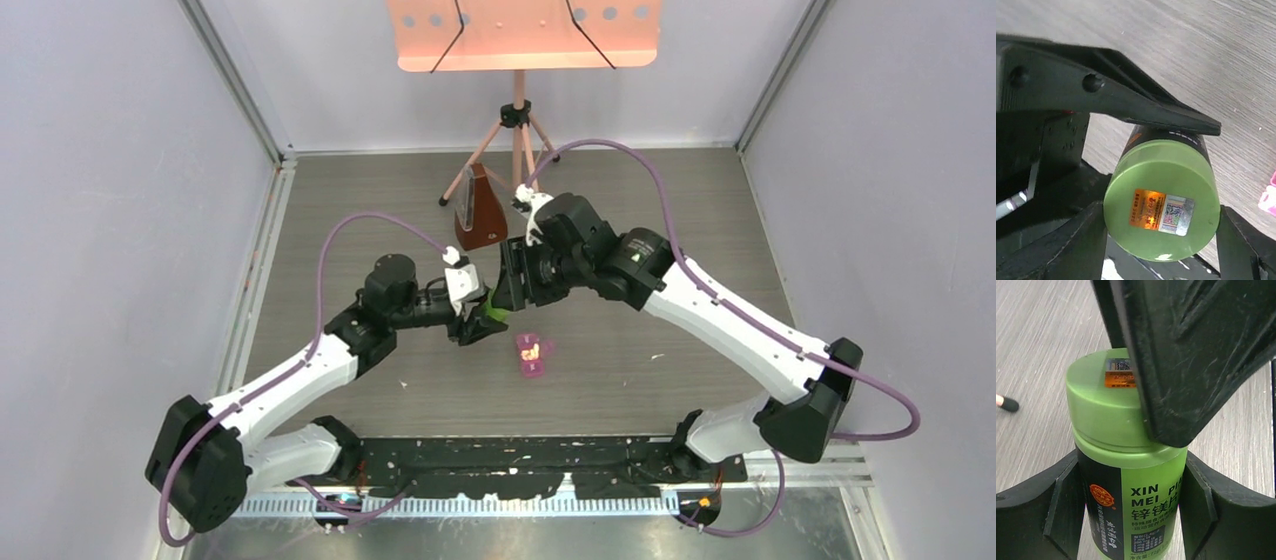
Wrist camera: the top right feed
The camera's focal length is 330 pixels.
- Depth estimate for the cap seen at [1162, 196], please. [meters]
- The depth is 0.134 meters.
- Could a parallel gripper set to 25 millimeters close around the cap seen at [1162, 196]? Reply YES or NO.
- NO
